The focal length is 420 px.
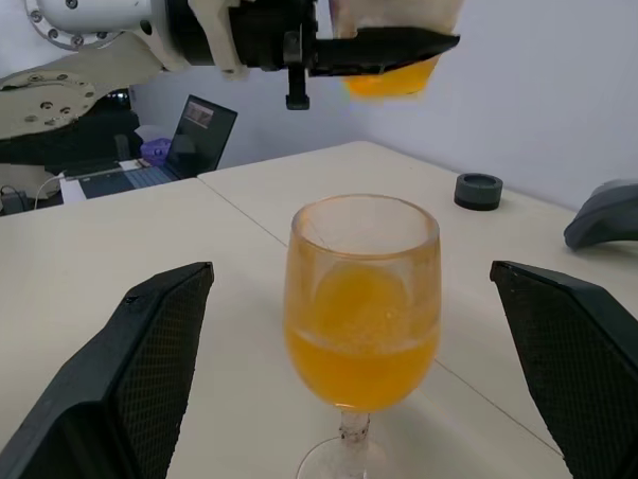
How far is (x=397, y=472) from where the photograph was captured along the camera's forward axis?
252 mm

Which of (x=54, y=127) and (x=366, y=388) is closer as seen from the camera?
(x=366, y=388)

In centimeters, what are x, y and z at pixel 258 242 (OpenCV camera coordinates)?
(-7.5, 0.3, 51.0)

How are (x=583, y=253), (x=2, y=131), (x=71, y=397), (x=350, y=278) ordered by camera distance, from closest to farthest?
(x=71, y=397) < (x=350, y=278) < (x=2, y=131) < (x=583, y=253)

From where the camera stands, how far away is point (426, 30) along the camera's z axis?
193mm

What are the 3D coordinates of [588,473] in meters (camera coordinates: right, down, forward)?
(0.045, 0.039, 0.070)

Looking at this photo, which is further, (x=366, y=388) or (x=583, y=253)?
(x=583, y=253)

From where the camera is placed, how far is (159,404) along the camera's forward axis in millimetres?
68

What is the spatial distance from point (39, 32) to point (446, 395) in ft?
1.101

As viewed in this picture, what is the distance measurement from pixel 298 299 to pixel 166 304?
0.337ft

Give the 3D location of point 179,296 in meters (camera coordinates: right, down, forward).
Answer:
(-0.027, 0.011, 0.079)

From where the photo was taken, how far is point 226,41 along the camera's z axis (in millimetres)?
199

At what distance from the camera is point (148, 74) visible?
0.783 feet

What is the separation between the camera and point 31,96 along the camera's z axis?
0.719 ft

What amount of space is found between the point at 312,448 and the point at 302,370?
11.2 centimetres

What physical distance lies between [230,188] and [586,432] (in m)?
0.647

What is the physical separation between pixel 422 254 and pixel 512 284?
71 mm

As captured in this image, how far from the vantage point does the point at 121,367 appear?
60 mm

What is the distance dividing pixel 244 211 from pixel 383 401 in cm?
45.2

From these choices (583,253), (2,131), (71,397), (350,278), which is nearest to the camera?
(71,397)

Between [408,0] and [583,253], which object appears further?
[583,253]

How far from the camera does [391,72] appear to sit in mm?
211

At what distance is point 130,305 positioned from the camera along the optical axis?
7.2cm
